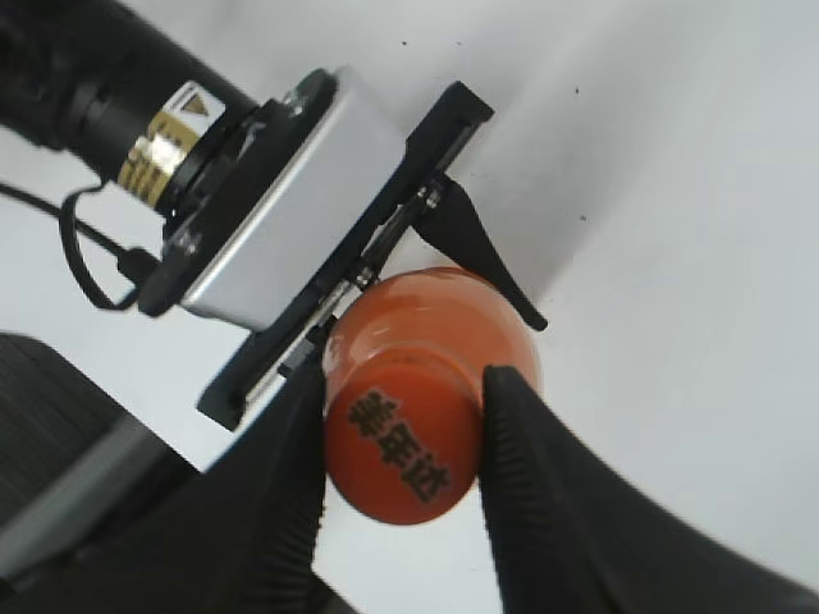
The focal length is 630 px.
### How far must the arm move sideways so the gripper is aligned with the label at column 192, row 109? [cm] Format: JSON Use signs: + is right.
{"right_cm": -7.1}

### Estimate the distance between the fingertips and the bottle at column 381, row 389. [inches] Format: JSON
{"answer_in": 0.5}

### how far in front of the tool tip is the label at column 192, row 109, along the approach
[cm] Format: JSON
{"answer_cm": 12.5}

